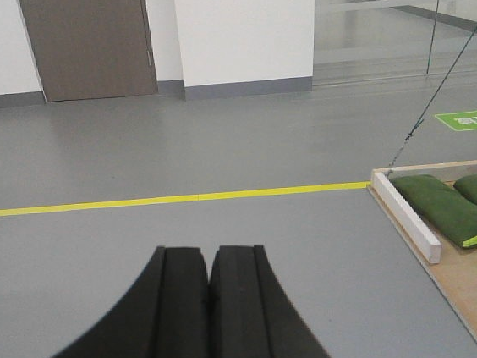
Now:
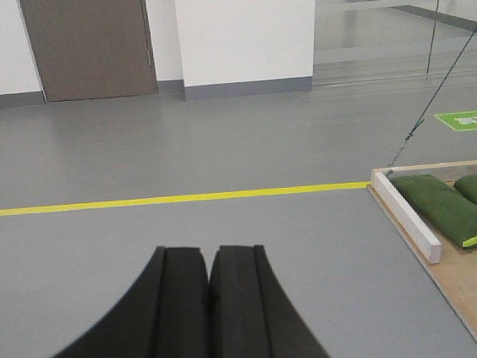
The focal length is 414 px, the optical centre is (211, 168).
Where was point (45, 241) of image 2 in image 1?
[45, 241]
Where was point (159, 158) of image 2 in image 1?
[159, 158]
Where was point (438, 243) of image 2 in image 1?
[438, 243]
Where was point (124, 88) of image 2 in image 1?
[124, 88]
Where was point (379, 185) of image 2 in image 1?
[379, 185]
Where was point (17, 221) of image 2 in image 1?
[17, 221]
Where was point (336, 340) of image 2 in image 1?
[336, 340]
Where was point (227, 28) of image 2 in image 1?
[228, 28]
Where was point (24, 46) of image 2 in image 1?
[24, 47]
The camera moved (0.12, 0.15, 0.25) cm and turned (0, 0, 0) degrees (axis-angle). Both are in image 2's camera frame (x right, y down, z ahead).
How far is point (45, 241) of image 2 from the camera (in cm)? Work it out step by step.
In image 1: (45, 241)
Lens distortion: small
Without the rotation = (45, 241) rotated by (0, 0, 0) degrees = (45, 241)
Shift in x = 45 − 45 = 0 px, too small to triangulate
Depth ≈ 165.1 cm
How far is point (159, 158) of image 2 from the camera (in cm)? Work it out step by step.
In image 1: (159, 158)
Lens distortion: small
Without the rotation = (159, 158) rotated by (0, 0, 0) degrees = (159, 158)
Shift in x = 159 − 159 = 0 px, too small to triangulate
Depth ≈ 225.2 cm
